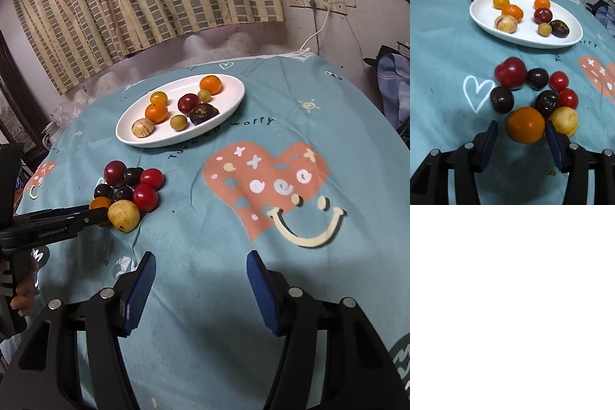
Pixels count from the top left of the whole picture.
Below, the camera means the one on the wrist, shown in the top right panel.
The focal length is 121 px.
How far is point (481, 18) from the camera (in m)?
0.20
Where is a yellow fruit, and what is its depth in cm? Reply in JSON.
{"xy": [564, 121], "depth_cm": 11.7}
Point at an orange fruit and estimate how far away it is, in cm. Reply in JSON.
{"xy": [526, 124], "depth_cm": 10.9}
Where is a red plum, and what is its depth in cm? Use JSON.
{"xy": [510, 72], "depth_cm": 13.3}
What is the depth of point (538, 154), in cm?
12.6
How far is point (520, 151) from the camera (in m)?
0.12
